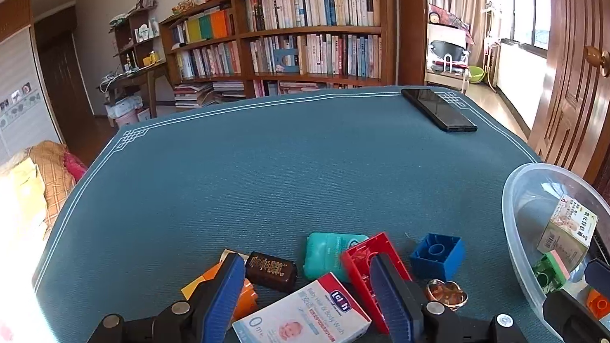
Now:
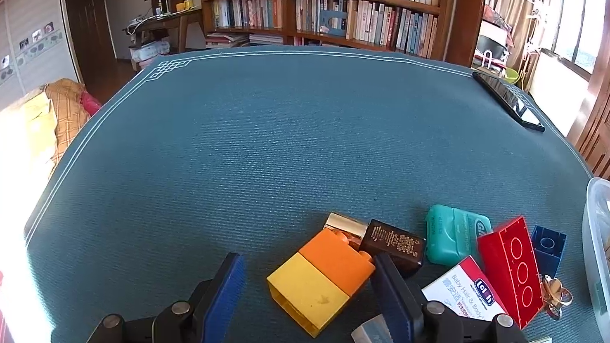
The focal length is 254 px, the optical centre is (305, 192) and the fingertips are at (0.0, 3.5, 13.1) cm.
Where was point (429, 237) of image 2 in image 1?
[304, 260]
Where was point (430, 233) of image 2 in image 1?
[305, 257]
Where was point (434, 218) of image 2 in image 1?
[308, 244]
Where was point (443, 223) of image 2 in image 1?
[314, 248]
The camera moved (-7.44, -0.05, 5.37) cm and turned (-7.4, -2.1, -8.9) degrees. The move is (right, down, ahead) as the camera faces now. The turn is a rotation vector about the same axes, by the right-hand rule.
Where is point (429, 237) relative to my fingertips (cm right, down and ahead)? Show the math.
Match in image 1: (304, 260)
Lens distortion: too large to triangulate
Estimated depth: about 13.8 cm
Right of the camera: about 7.5 cm
Down from the camera: about 2.7 cm
Offset = (right, down, depth) - fingertips = (7.5, 2.7, 13.8) - (0.0, 3.5, 13.1) = (7.5, -0.8, 0.7) cm
Between the fingers? no
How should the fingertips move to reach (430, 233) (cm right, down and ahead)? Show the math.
Match in image 1: (305, 257)
Lens distortion: too large to triangulate
Estimated depth: about 13.9 cm
Right of the camera: about 7.5 cm
Down from the camera: about 2.5 cm
Offset = (right, down, depth) - fingertips = (7.5, 2.5, 13.9) - (0.0, 3.5, 13.1) = (7.5, -1.0, 0.8) cm
Between the fingers? no
